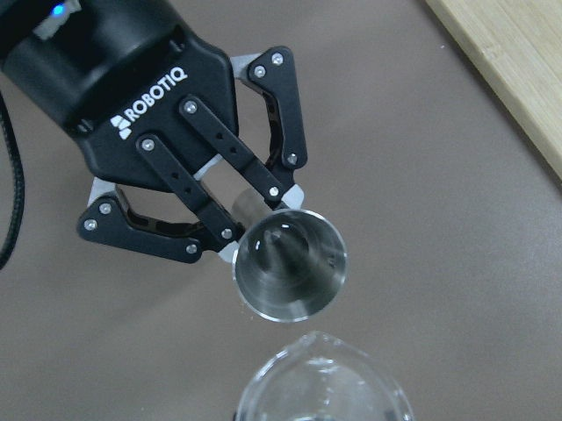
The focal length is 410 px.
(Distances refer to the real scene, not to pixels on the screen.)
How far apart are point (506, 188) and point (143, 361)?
1.105 feet

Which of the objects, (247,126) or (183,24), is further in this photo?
(247,126)

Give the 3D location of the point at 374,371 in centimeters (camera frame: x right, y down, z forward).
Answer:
(7.4, 13.0, 32.4)

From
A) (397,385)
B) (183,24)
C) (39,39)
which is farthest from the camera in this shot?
(397,385)

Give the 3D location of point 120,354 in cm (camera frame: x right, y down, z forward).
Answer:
(-13.4, 12.2, 33.8)

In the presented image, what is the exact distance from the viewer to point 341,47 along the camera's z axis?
0.37m

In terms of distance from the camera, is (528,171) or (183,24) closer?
(183,24)

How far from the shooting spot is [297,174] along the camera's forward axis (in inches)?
14.04

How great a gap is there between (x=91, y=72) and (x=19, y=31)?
0.03 meters

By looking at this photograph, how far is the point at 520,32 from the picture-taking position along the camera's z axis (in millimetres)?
348

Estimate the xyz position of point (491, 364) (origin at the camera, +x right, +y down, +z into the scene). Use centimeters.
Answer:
(16.5, 12.3, 32.0)

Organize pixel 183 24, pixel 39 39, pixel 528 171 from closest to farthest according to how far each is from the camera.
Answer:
pixel 39 39 → pixel 183 24 → pixel 528 171

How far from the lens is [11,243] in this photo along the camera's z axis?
0.21m

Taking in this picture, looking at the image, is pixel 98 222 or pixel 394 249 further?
pixel 394 249

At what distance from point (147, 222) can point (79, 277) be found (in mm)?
198

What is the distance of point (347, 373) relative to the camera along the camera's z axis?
0.32 m

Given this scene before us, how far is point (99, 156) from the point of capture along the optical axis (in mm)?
173

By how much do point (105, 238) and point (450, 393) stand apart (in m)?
0.28

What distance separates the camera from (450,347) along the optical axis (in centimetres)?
32.4

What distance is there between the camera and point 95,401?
0.33 m

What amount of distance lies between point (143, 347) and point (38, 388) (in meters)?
0.10

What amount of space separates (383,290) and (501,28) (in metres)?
0.25

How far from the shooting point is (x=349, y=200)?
1.146 ft
